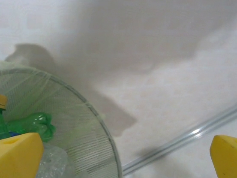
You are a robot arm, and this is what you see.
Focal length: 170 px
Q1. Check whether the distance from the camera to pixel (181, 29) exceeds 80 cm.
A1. nope

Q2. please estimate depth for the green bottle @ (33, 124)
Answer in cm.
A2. ~32.0 cm

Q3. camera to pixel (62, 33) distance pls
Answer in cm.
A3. ~28.3 cm

